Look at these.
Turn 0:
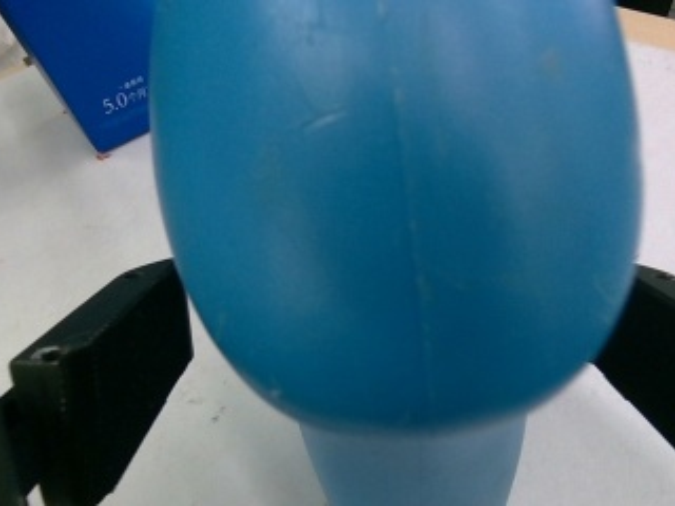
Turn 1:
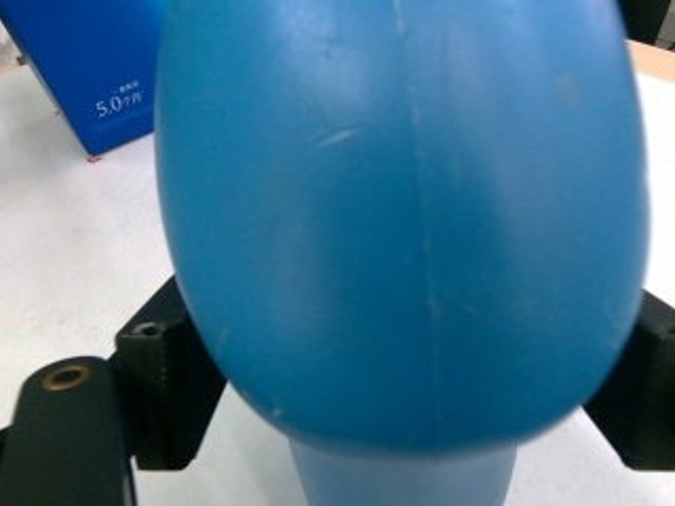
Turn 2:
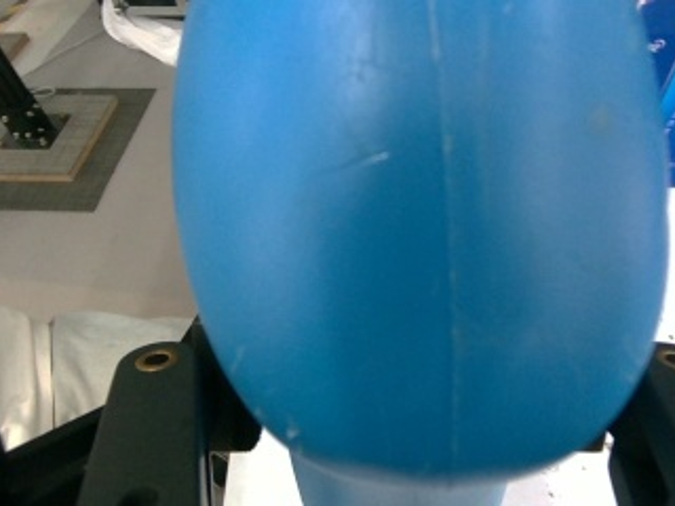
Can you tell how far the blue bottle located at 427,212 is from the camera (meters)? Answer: 0.044 m
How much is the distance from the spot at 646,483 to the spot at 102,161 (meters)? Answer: 1.632 m
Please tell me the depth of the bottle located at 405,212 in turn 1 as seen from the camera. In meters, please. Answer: 0.042 m
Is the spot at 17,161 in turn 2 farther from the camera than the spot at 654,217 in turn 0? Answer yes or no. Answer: Yes
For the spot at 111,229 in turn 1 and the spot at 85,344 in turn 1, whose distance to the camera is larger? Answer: The spot at 111,229 in turn 1
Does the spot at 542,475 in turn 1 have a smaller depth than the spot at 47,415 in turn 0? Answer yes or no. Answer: No
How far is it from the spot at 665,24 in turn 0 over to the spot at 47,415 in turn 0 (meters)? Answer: 0.498 m
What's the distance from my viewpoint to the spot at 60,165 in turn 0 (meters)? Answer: 0.337 m
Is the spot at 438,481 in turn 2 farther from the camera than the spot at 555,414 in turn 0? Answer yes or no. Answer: No
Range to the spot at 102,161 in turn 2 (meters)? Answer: 1.457 m
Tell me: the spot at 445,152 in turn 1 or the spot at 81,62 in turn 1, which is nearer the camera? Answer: The spot at 445,152 in turn 1
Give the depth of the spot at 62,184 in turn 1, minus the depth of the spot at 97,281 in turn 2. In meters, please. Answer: -0.860 m
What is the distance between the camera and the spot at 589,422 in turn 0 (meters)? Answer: 0.168 m
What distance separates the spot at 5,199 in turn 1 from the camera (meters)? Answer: 0.311 m
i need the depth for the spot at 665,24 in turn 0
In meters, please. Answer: 0.380 m
